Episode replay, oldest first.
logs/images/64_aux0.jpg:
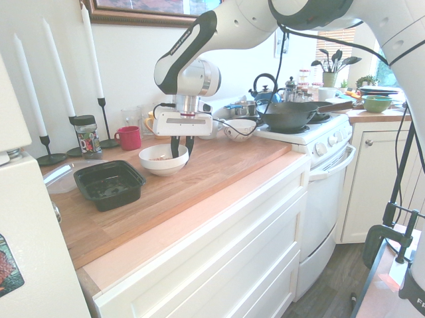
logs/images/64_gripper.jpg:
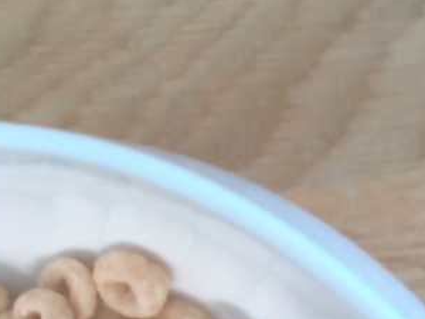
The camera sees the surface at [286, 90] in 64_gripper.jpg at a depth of 16 cm.
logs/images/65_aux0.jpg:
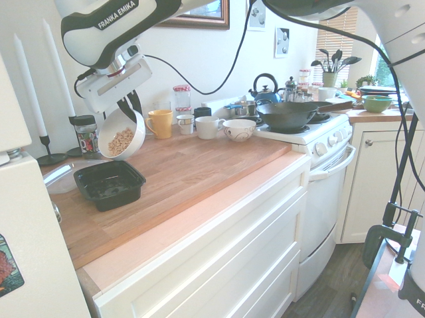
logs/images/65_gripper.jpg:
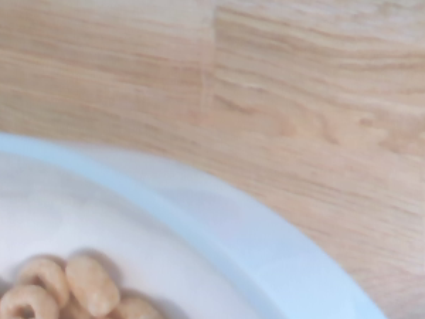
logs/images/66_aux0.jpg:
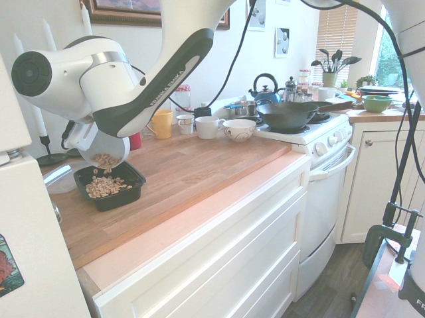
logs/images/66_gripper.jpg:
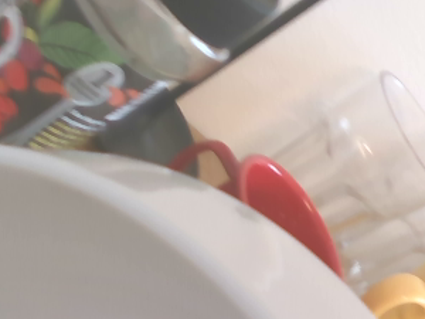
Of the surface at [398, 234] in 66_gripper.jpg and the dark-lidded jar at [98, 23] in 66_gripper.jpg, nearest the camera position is the dark-lidded jar at [98, 23] in 66_gripper.jpg.
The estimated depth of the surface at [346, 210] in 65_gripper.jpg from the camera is 35 cm.
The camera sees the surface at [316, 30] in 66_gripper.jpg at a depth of 52 cm.
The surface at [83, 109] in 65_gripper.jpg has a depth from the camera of 31 cm.
